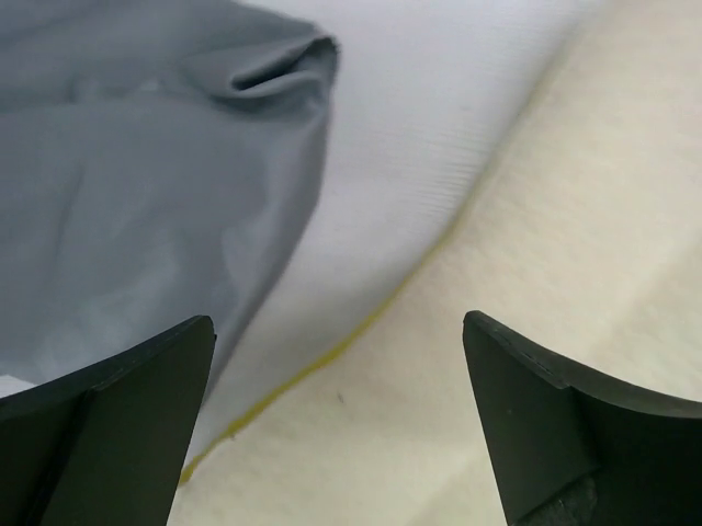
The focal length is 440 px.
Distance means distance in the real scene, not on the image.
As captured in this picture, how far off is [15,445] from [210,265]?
23.0cm

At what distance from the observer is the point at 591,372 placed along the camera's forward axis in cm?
8.9

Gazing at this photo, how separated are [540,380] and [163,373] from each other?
89mm

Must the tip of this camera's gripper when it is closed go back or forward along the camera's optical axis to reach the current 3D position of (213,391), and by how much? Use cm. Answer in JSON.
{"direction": "forward", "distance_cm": 14.2}

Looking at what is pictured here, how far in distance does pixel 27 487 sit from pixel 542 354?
10.1cm

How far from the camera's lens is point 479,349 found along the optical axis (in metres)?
0.130

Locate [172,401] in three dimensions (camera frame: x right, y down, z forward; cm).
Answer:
(-4.8, 3.6, 11.4)

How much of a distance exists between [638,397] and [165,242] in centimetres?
28.4

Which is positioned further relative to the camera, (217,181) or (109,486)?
(217,181)

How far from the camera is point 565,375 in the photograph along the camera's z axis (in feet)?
0.287

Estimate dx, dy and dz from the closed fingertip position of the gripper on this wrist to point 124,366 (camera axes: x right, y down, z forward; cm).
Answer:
(-4.6, 0.4, -5.3)

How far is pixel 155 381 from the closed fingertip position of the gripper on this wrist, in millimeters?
63

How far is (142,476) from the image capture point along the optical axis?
0.097 meters

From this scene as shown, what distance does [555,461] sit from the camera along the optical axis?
81 mm

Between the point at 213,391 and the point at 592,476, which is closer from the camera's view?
the point at 592,476

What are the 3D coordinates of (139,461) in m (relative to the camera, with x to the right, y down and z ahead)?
(-0.048, 0.045, 0.097)

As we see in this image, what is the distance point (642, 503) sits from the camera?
6.0 cm

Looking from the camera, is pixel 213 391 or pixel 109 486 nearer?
pixel 109 486

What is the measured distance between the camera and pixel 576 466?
0.241 feet

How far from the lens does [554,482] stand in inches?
3.23

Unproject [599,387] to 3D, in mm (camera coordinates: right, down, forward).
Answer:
(46, 23, 80)

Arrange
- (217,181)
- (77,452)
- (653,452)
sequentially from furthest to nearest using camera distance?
(217,181)
(77,452)
(653,452)

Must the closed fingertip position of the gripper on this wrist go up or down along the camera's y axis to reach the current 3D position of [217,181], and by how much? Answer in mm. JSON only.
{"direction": "up", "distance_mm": 76}

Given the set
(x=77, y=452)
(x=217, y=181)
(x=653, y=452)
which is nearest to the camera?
(x=653, y=452)

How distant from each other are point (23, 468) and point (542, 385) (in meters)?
0.090

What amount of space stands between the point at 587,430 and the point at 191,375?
0.103 meters

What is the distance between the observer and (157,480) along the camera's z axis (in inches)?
4.12
